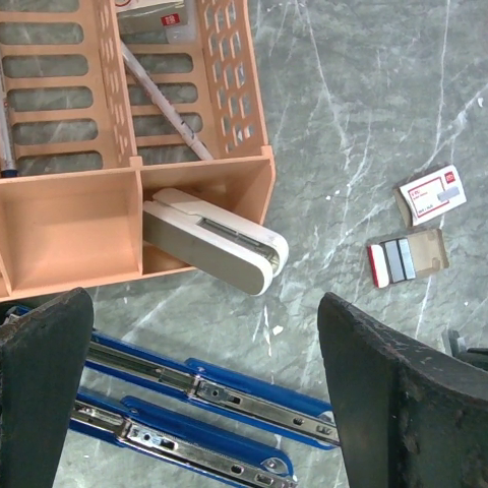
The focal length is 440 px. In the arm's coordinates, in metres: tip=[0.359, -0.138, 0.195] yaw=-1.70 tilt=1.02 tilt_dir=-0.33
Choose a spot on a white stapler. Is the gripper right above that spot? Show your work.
White stapler: at (221, 243)
Going straight down, the gripper lands at: (133, 292)
Offset right in the picture ≈ 0.043 m
Offset up in the picture ≈ 0.031 m
Picture right, in the arm's axes = (cos(yaw), sin(yaw)) = (cos(-1.70), sin(-1.70)) = (-0.129, -0.992)
Picture up, in the arm's axes = (-sin(yaw), cos(yaw)) = (0.992, -0.129)
Move = offset right · picture right + offset up · picture up = 0.043 · (-0.129, -0.992) + 0.031 · (0.992, -0.129) = (0.025, -0.047) m
Goal = tip + move = (0.359, -0.138) + (0.025, -0.047) = (0.384, -0.185) m
Distance to move = √(0.025² + (-0.047)²) = 0.053 m
Lined up (within 0.02 m)? 0.053 ≥ 0.02, so no
